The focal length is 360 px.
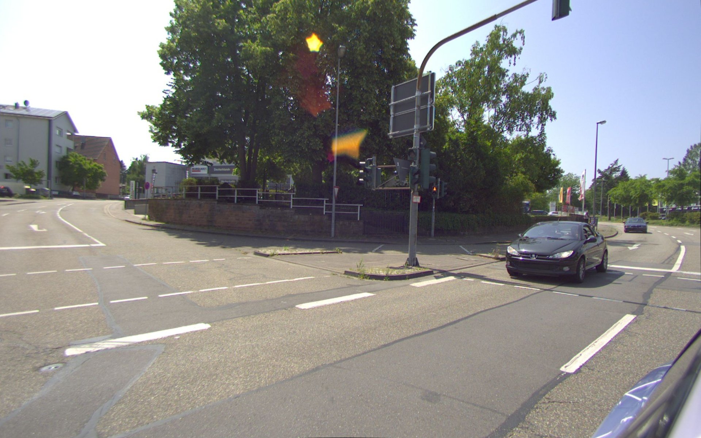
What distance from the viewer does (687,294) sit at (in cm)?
699

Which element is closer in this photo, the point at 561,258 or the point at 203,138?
the point at 561,258

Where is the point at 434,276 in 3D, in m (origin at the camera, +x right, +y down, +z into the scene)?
(2.21, 1.47, 9.02)

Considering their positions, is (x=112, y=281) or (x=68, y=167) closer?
(x=112, y=281)

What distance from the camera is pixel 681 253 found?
14373mm

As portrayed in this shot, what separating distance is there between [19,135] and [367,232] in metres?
68.0

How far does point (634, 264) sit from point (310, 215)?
14671 millimetres

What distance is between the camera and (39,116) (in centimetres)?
5996

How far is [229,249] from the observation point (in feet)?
45.8

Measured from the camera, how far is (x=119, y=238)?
53.4 ft

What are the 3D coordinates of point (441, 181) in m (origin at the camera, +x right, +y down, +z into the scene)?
(5.91, -1.99, 22.25)

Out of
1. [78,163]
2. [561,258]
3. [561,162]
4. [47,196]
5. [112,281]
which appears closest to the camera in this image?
[112,281]

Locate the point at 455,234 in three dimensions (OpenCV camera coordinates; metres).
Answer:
(6.78, 1.19, 22.44)

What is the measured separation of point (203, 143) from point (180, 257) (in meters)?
17.6

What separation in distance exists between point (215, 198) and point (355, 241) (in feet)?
46.8

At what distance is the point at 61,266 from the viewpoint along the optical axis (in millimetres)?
9216

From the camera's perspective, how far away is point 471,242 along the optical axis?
1931 cm

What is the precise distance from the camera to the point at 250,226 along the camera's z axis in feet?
71.4

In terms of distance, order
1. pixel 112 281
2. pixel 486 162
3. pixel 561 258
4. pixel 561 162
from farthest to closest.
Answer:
pixel 561 162 → pixel 486 162 → pixel 561 258 → pixel 112 281

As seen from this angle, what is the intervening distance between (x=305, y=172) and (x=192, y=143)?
1991 centimetres

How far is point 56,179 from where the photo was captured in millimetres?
64171

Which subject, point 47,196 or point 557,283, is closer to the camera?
point 557,283

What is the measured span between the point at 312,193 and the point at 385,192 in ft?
17.1
